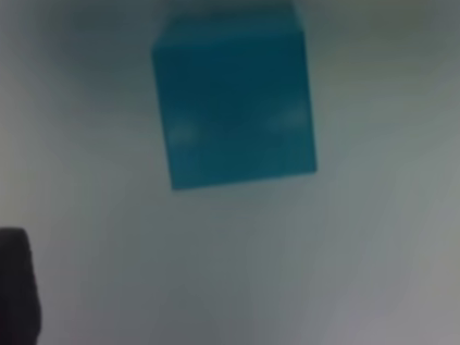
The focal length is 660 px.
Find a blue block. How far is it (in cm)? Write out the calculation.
Pixel: (232, 75)
Edge pixels: (160, 107), (307, 88)
Size in pixels = √((307 − 160)² + (107 − 88)²) = 148 px
Actual size ≈ 3.9 cm
Distance from the camera = focal length × actual size ÷ size in pixels = 660 × 3.9 ÷ 148 = 17.4 cm
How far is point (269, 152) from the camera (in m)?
0.178
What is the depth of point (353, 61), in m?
0.214
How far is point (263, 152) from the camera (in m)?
0.177
